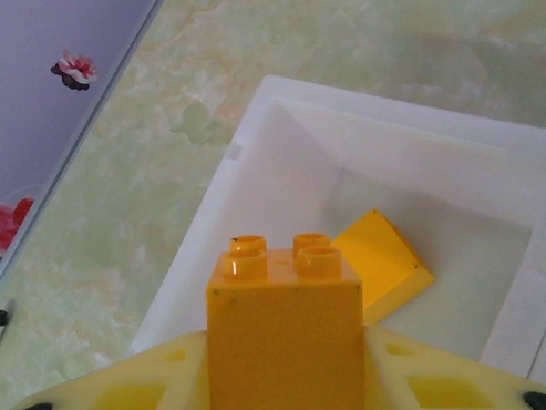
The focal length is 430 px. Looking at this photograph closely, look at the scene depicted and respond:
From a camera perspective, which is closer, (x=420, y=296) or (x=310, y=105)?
(x=310, y=105)

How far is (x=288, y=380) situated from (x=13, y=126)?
0.43 meters

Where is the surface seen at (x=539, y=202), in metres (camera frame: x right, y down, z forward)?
(0.084, -0.001, 0.134)

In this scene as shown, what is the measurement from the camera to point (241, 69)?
0.976 ft

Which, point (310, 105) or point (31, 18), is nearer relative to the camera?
point (310, 105)

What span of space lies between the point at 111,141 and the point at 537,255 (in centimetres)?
32.0

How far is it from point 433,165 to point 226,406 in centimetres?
11.0

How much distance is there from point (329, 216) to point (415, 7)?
0.13m

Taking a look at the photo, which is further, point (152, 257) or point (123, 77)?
point (123, 77)

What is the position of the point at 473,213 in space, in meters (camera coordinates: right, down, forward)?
(0.088, 0.004, 0.188)

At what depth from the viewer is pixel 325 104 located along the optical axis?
156 millimetres

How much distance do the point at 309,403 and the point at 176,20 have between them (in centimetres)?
34.5

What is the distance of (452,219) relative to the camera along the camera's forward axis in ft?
0.64

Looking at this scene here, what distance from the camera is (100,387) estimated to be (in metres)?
0.07

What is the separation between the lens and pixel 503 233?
0.598 ft

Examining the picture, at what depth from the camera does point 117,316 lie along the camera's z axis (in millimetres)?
287

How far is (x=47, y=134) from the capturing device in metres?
0.44

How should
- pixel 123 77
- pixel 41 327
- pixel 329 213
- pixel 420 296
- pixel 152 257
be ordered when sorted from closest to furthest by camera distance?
pixel 420 296
pixel 329 213
pixel 152 257
pixel 41 327
pixel 123 77

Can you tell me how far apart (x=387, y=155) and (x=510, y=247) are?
0.220 feet

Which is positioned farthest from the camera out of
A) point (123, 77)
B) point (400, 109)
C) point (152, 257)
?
point (123, 77)

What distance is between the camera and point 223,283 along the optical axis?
0.275 feet

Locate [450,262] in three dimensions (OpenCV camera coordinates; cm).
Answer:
(7.8, 2.5, 19.1)

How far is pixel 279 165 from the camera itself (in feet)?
0.61
